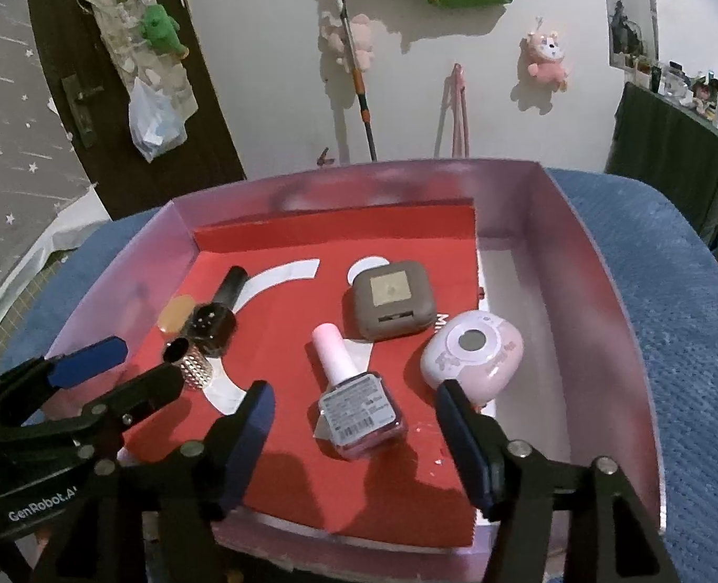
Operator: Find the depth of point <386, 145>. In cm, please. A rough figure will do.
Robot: Roughly 131cm from the viewpoint.
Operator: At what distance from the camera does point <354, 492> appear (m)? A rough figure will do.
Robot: Depth: 0.13m.
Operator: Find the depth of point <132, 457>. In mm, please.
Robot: Somewhere near 150mm.
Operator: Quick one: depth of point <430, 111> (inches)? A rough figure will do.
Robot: Its depth is about 46in.
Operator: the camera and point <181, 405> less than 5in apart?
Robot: no
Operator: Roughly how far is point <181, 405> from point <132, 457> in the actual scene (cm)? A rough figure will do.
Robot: 5cm or so.
